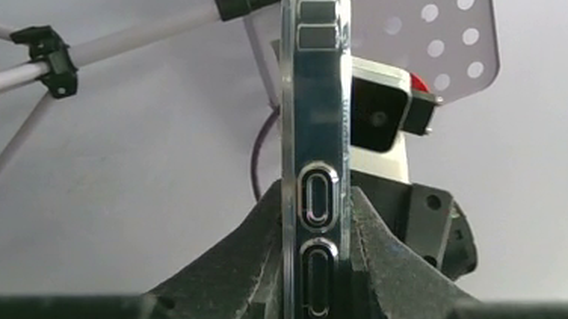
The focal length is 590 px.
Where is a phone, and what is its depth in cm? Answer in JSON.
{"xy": [314, 38], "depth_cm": 9.1}
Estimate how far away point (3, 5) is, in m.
0.680
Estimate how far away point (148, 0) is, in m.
0.706
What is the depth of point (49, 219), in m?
0.717
